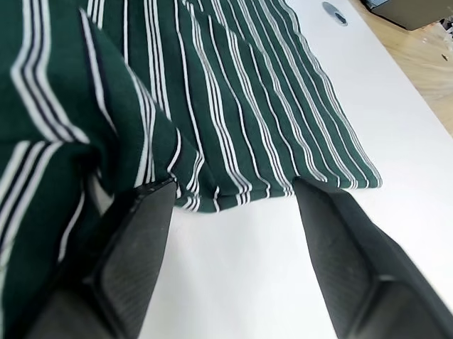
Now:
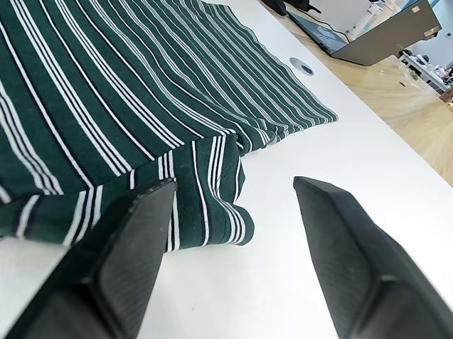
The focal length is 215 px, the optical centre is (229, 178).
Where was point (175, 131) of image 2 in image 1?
moved
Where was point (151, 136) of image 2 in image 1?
moved
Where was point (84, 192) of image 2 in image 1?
moved
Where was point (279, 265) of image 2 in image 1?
[273, 210]
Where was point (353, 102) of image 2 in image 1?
[388, 64]
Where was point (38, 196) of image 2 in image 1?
moved
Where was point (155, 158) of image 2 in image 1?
moved
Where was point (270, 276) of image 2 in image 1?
[262, 218]
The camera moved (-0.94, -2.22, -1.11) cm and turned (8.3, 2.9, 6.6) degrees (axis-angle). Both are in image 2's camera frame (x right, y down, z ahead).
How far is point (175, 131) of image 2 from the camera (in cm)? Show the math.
Same point in image 1: it moved, so can't triangulate
Depth by eye ≈ 18.1 cm
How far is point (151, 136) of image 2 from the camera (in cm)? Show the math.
Same point in image 1: it moved, so can't triangulate
Depth by eye ≈ 16.7 cm
